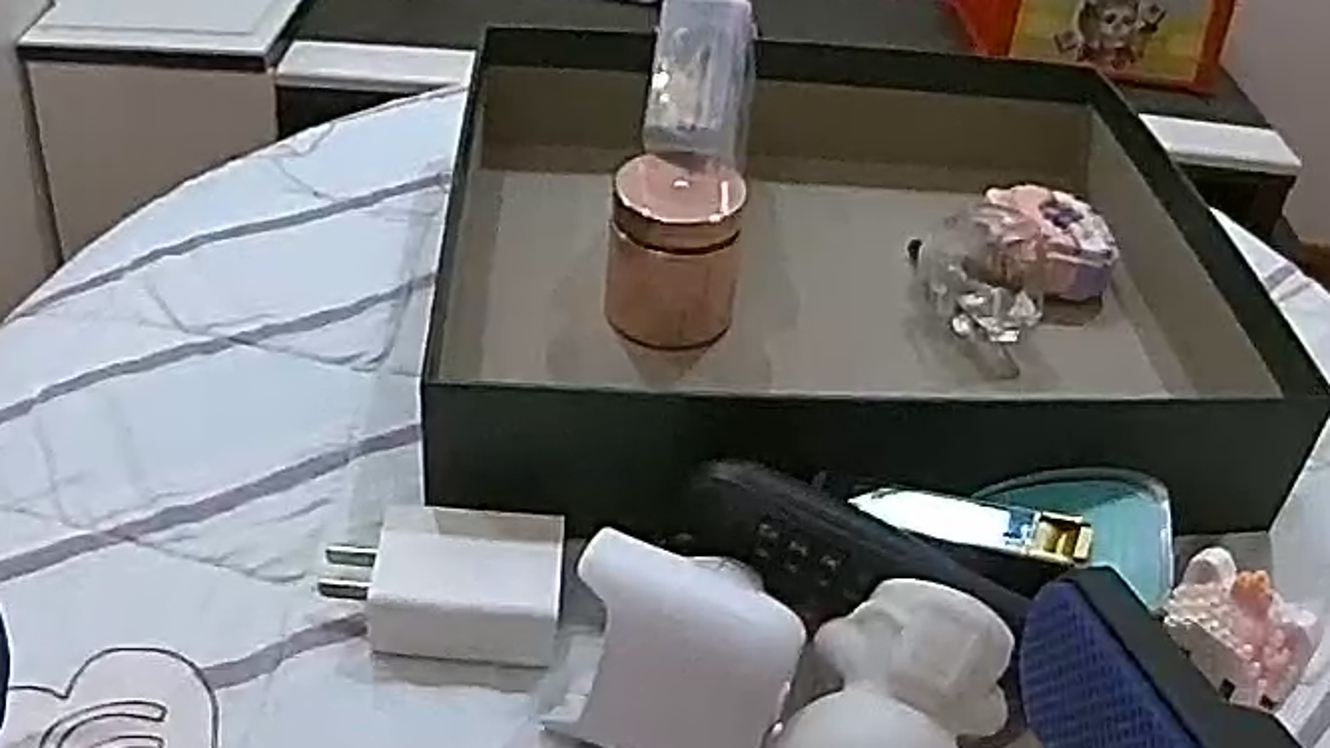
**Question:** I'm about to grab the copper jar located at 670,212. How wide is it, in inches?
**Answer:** It's about 1.7 inches across.

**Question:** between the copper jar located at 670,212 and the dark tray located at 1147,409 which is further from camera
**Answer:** I'd go with the copper jar.

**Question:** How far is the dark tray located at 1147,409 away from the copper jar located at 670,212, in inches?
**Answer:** Roughly 6.5 inches.

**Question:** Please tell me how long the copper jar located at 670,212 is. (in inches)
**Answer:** It comes to about 2.6 inches.

